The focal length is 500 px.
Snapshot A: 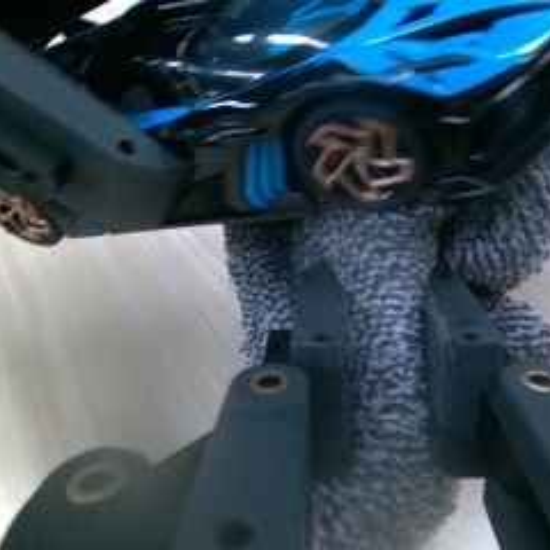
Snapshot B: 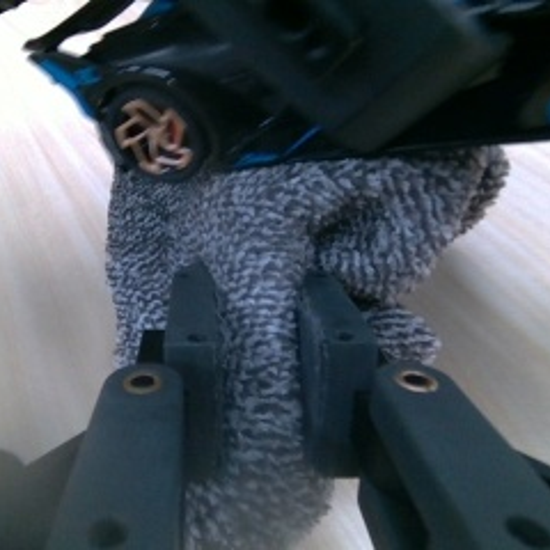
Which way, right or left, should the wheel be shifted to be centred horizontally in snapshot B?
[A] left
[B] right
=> B
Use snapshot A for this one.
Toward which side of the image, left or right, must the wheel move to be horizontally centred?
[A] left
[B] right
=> A
